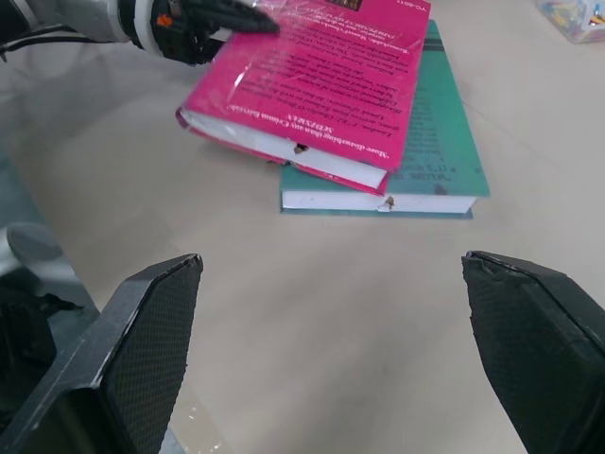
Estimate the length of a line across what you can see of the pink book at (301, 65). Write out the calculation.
Physical span ~ 15.6 cm
Opposite edges: (229, 41), (412, 102)
Apparent span = sqrt((412 - 229)**2 + (102 - 41)**2) = 193 px
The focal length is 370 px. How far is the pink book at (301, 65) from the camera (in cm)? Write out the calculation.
Depth = focal length * physical span / apparent span = 370 * 15.6 / 193 = 29.9 cm
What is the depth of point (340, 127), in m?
0.268
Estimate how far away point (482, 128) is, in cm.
35.1
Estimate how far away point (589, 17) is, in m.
0.432
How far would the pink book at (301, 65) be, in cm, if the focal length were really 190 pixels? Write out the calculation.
Depth = focal length * physical span / apparent span = 190 * 15.6 / 193 = 15.4 cm
